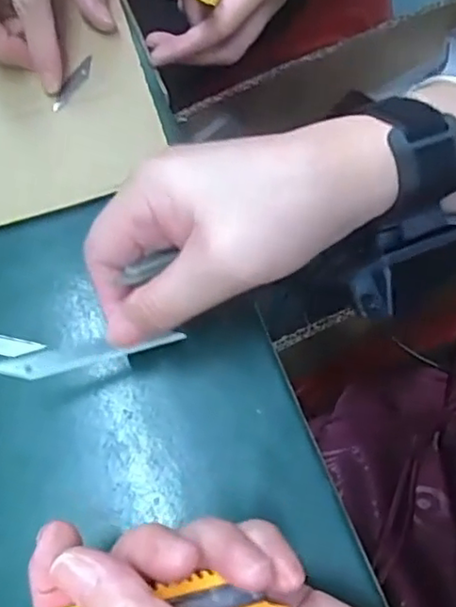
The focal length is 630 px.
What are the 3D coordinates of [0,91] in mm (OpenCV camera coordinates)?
(-130, -121, 360)

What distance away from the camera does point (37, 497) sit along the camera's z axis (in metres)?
0.282

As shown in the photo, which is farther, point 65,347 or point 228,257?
point 65,347

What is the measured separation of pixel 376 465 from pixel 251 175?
219 millimetres

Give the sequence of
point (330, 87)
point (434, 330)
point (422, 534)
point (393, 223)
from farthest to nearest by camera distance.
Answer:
1. point (434, 330)
2. point (330, 87)
3. point (422, 534)
4. point (393, 223)

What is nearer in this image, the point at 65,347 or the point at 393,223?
the point at 393,223

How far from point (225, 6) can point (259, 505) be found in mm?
273

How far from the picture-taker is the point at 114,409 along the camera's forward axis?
0.983ft

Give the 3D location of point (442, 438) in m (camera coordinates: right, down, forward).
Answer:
(0.132, 0.083, 0.389)

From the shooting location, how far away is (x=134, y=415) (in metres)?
0.299

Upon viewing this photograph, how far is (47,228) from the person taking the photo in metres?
0.327

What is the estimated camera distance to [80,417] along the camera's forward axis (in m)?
0.298

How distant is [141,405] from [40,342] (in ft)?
0.195

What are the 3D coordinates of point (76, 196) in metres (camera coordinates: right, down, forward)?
(-0.080, -0.057, 0.333)

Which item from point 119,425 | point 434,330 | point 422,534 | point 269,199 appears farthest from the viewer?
point 434,330

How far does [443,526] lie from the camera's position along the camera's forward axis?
0.375m

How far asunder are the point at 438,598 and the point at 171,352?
0.215 metres

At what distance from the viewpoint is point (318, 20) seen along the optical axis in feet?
2.442

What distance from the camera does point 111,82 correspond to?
36.3 cm

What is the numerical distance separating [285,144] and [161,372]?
0.124 m

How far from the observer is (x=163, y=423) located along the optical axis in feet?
0.975

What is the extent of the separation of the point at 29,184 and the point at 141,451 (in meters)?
0.153
